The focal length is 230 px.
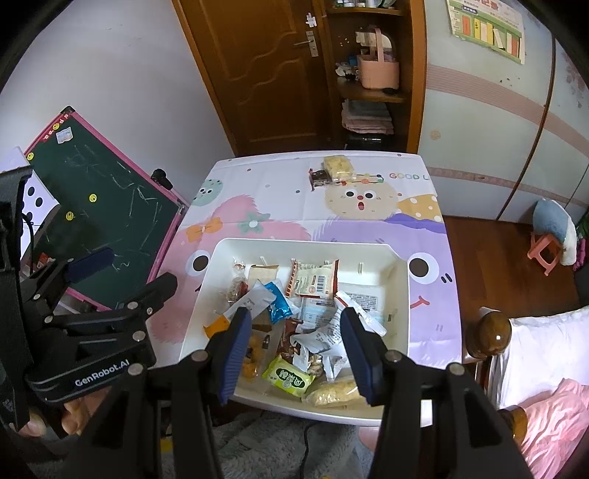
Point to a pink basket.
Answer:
[379, 70]

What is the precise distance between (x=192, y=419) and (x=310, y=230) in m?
0.437

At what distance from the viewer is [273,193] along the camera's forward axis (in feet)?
1.818

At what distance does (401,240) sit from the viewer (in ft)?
1.361

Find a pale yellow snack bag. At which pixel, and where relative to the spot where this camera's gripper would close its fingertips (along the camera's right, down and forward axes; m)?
[339, 168], offset (0.108, -0.248, 0.393)

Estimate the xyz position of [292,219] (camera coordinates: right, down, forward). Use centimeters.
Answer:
(-0.6, -7.6, 49.6)

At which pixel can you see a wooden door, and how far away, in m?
(265, 70), 1.127 m

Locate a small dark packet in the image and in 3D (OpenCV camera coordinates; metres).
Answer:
[319,179], at (0.060, -0.182, 0.527)

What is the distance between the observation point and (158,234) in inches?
28.31

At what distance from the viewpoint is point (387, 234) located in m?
0.428

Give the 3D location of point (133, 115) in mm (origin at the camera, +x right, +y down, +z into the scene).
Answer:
(-799, -682, 735)

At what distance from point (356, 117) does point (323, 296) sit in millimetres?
1138

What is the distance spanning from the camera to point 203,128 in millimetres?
1312

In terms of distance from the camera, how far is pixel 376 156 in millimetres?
567

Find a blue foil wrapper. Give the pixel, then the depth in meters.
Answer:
[278, 304], 0.356 meters

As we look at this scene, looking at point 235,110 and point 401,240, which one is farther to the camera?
point 235,110

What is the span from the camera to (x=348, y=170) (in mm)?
511

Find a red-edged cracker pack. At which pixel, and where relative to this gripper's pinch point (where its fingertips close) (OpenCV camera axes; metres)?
[313,282], offset (0.028, 0.009, 0.227)

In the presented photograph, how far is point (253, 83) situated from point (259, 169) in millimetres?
1121

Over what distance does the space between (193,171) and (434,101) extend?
1.414 metres

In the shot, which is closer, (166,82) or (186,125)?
(166,82)

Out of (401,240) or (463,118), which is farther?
(463,118)

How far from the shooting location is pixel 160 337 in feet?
1.304
